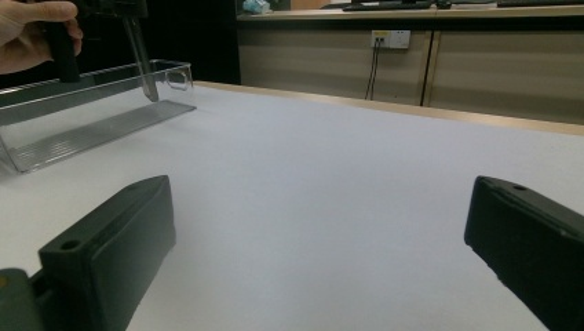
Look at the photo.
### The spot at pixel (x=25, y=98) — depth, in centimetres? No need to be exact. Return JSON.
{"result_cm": 39}

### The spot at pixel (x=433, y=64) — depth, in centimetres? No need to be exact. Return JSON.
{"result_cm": 137}

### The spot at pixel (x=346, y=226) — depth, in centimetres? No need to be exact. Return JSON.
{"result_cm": 23}

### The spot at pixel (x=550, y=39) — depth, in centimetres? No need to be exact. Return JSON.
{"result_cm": 115}

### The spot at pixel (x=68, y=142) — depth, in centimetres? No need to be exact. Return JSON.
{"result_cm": 36}

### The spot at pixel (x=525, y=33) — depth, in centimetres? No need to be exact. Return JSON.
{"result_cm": 118}

